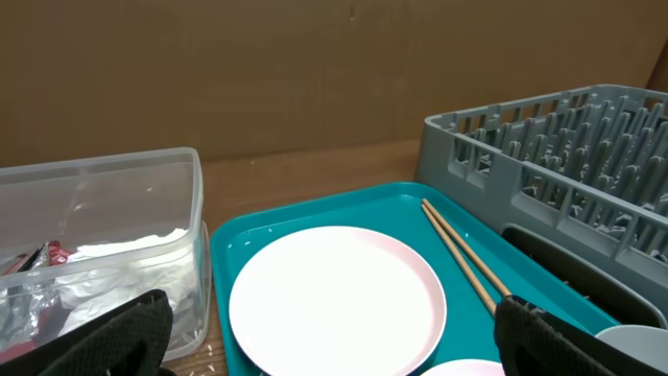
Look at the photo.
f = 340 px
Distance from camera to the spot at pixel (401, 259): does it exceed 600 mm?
No.

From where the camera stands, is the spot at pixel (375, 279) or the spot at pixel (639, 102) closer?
The spot at pixel (375, 279).

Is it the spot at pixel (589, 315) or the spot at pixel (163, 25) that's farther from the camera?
The spot at pixel (163, 25).

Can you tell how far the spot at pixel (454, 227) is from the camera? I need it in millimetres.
416 mm.

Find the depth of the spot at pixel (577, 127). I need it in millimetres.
624 mm.

